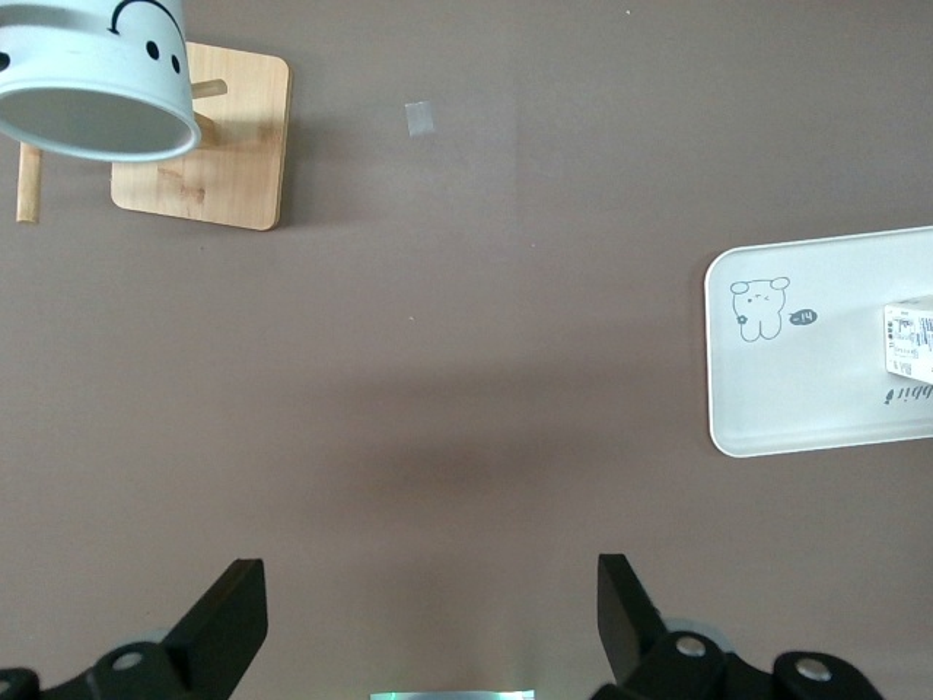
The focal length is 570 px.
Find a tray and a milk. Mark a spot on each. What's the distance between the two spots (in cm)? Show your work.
Tray: at (817, 394), depth ≈ 58.6 cm
Milk: at (907, 343), depth ≈ 55.0 cm
Offset across the image ≈ 8.5 cm
Depth offset = 58.6 − 55.0 = 3.6 cm
Distance = √(offset across the image² + depth offset²) = √(8.5² + 3.6²) = 9.2 cm
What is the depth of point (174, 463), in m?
0.602
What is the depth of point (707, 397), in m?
0.587
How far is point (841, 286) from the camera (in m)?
0.565
